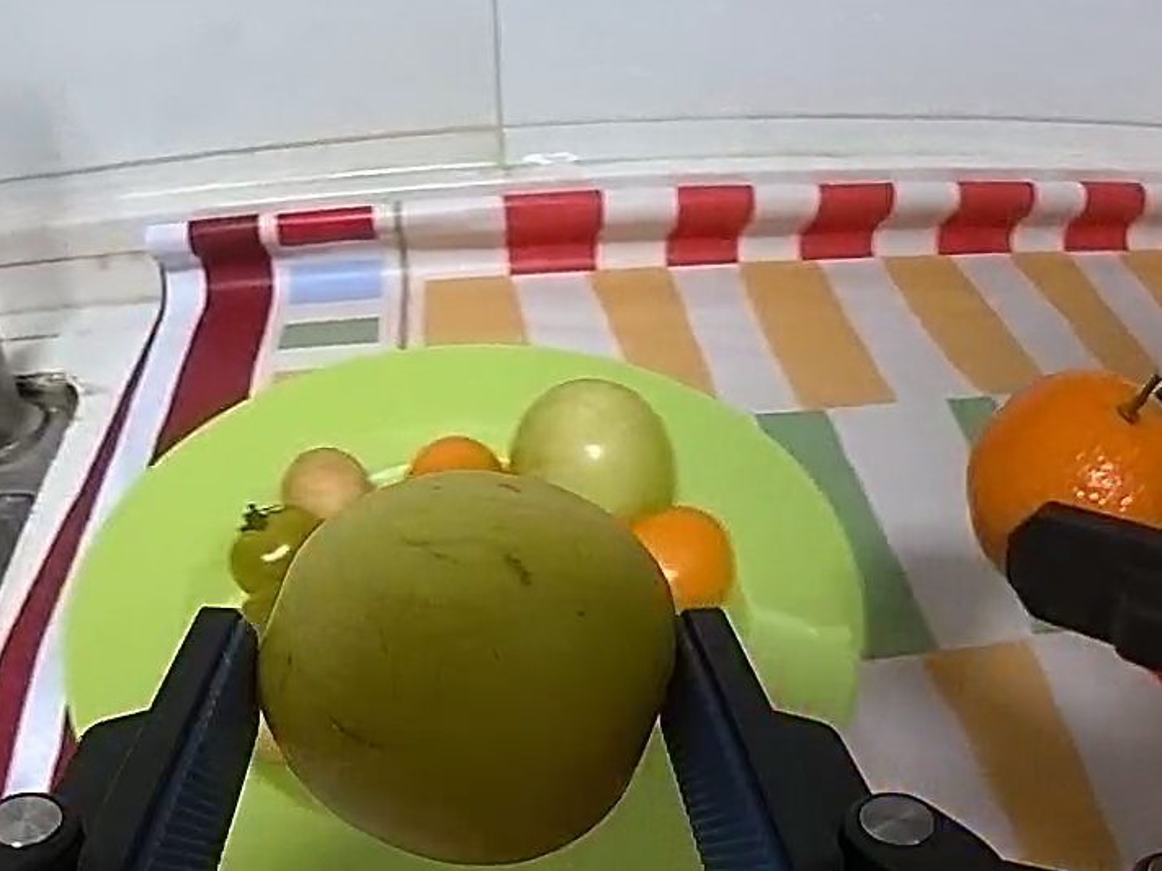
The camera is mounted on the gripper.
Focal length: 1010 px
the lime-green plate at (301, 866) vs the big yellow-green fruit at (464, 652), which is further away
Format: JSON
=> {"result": "lime-green plate"}
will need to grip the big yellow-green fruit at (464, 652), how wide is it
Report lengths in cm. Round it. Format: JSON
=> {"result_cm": 4}
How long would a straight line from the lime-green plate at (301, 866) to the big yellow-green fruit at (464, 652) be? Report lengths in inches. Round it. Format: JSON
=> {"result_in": 5}
